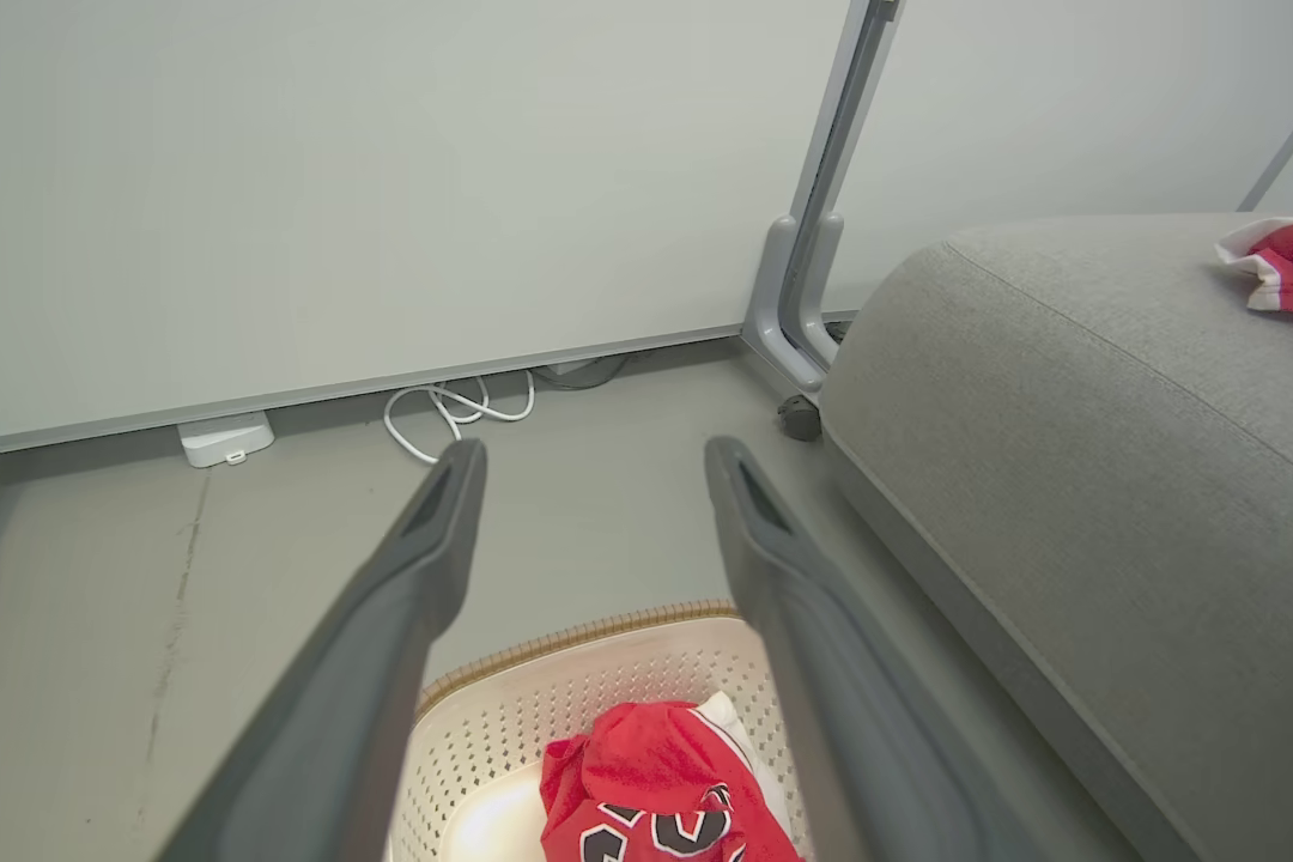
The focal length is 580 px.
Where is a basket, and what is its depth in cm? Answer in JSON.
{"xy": [526, 698], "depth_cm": 39.1}
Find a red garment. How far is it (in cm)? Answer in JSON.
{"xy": [648, 785], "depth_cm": 36.3}
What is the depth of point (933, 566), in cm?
52.5
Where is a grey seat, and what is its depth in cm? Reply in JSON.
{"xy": [1106, 432], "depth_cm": 37.4}
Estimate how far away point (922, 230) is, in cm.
86.9
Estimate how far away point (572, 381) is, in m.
0.837
